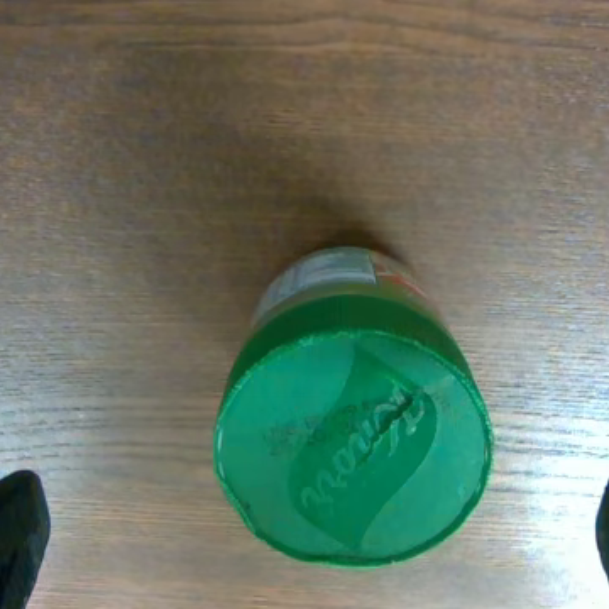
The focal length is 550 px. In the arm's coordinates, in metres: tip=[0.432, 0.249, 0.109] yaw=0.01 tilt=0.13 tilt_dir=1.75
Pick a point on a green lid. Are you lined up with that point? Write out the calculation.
Green lid: at (356, 430)
Going straight down, the gripper lands at: (319, 419)
Offset right in the picture ≈ 0.008 m
Offset up in the picture ≈ -0.003 m
Picture right, in the arm's axes = (cos(yaw), sin(yaw)) = (cos(0.01), sin(0.01)) = (1.000, 0.010)
Picture up, in the arm's axes = (-sin(yaw), cos(yaw)) = (-0.010, 1.000)
Move = offset right × picture right + offset up × picture up = 0.008 × (1.000, 0.010) + (-0.003) × (-0.010, 1.000) = (0.008, -0.003) m
Target = tip + move = (0.432, 0.249) + (0.008, -0.003) = (0.440, 0.246) m
Distance to move = √(0.008² + (-0.003)²) = 0.009 m
Lined up (within 0.02 m)? 0.009 < 0.02, so yes
